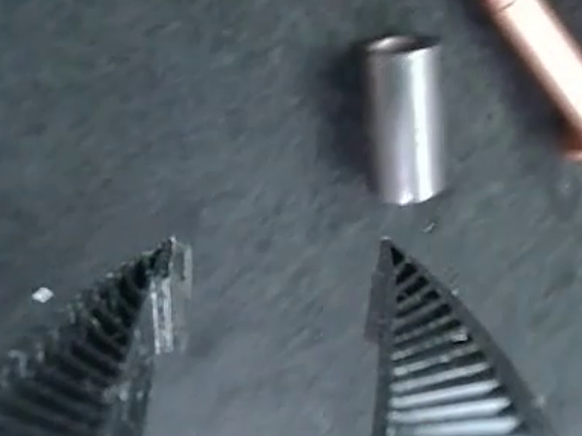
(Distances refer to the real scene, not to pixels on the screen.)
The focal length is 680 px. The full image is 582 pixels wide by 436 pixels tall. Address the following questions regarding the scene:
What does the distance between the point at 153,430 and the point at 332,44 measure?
0.117 m

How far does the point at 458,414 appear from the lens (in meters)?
0.092

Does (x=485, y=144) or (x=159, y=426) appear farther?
(x=159, y=426)

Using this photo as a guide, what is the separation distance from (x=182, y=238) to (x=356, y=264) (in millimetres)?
45

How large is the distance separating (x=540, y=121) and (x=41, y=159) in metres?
0.117

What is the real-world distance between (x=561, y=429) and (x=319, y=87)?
12.6 centimetres

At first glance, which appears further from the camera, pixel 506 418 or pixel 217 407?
pixel 217 407

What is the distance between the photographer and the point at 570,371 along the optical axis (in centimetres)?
19.8

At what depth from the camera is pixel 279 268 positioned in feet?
0.574

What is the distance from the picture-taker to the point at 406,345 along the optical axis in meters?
0.102

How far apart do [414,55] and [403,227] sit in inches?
1.91

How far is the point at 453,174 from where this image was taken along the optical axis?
6.63 inches

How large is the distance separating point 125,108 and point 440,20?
73 mm

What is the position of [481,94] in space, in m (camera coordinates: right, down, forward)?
(0.044, -0.029, 0.160)

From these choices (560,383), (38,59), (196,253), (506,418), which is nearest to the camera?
(506,418)

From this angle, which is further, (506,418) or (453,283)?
(453,283)

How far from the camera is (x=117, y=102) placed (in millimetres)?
152

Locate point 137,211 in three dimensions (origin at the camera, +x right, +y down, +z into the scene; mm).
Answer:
(-37, -2, 164)

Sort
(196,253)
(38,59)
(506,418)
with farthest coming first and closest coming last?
(196,253) > (38,59) > (506,418)

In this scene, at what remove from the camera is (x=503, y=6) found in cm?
14.6

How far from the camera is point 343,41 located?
15.1 centimetres

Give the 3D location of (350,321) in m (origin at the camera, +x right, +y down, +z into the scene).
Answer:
(0.016, 0.027, 0.184)

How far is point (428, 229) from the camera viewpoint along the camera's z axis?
0.571 feet
